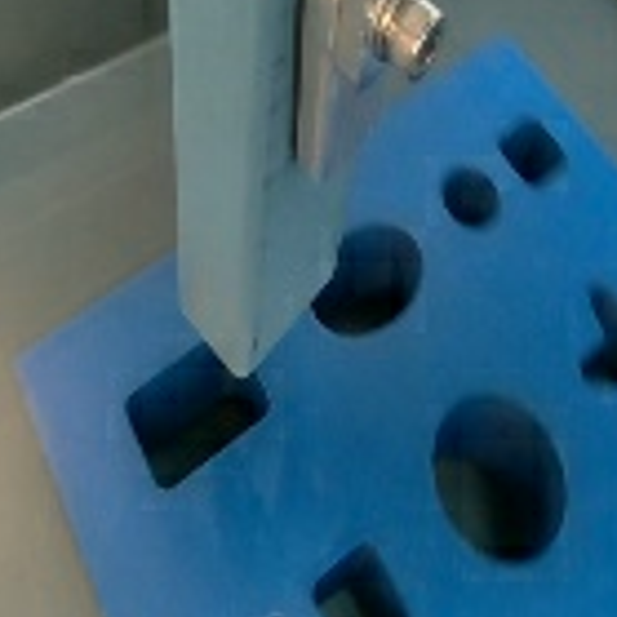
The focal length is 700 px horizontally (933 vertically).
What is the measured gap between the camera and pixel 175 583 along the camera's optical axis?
208mm

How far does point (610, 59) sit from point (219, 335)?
28.6cm

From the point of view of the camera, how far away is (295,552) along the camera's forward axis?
8.50 inches

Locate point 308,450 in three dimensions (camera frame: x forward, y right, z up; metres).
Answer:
(0.228, -0.001, -0.034)

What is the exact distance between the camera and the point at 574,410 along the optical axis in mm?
243

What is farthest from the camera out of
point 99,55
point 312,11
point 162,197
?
point 99,55

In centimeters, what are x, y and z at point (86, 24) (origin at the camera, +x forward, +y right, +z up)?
(33.0, -11.1, 10.7)

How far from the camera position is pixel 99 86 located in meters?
0.339

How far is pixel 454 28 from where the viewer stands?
1.224ft

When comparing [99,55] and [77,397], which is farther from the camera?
[99,55]

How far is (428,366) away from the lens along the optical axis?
0.243 m

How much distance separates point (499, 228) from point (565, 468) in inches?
2.74

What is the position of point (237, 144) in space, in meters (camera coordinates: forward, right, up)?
(0.133, -0.014, 0.024)

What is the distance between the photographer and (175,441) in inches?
10.42

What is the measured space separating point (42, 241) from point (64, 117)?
2.19 inches

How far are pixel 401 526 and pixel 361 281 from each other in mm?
85

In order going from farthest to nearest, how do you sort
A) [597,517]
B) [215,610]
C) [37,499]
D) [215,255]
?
[37,499]
[597,517]
[215,610]
[215,255]

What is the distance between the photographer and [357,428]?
23.2 centimetres

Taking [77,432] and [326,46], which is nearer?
[326,46]

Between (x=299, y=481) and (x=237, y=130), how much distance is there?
0.114 meters

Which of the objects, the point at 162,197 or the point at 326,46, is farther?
the point at 162,197

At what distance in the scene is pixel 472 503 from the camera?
0.884 ft

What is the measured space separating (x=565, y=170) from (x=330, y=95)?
0.182 meters
